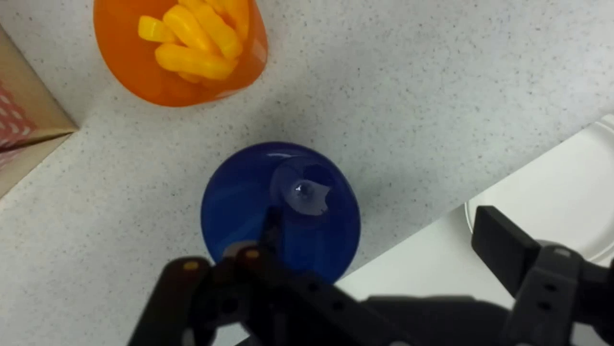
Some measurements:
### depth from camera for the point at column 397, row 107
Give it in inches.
I'd say 8.9 in.

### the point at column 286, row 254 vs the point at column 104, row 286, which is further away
It would be the point at column 104, row 286.

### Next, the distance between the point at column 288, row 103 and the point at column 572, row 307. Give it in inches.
I'd say 7.4 in.

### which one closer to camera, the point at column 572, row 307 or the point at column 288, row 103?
It's the point at column 572, row 307.

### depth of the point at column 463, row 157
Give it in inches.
8.9 in or so.

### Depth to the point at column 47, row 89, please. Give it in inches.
Somewhere near 10.2 in.

